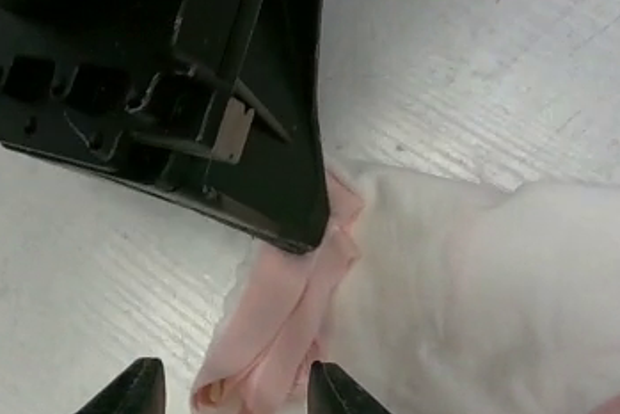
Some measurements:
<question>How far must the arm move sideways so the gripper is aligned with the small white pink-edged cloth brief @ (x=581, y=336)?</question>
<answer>Right: 98 millimetres.</answer>
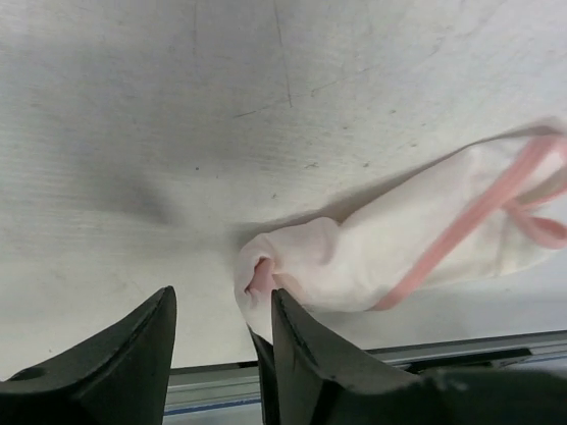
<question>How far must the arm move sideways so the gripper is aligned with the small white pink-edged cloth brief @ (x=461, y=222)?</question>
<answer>Right: 113 millimetres.</answer>
